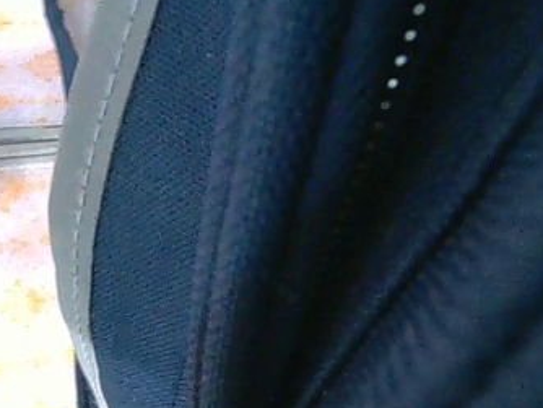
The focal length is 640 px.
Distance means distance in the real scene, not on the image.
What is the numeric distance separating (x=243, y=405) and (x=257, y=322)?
1.1cm

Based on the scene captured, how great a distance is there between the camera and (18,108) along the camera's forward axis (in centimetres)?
72.6

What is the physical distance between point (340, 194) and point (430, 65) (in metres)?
0.015

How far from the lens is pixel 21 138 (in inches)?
30.24

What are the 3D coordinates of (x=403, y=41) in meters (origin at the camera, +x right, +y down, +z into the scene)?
(0.012, -0.015, 0.062)

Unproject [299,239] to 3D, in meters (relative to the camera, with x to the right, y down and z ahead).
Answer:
(0.003, 0.004, 0.067)

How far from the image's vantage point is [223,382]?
0.230 ft

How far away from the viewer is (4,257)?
73.2 centimetres

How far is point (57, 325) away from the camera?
0.726 metres

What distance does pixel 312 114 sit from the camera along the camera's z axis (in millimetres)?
63

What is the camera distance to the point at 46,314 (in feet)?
2.382

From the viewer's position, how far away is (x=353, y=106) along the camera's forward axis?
6.4 centimetres

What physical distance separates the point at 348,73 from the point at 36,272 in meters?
0.741

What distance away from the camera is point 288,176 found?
6.5 centimetres

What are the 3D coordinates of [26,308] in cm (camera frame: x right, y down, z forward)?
(-28.4, 12.1, 72.0)

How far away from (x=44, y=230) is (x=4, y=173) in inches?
3.35
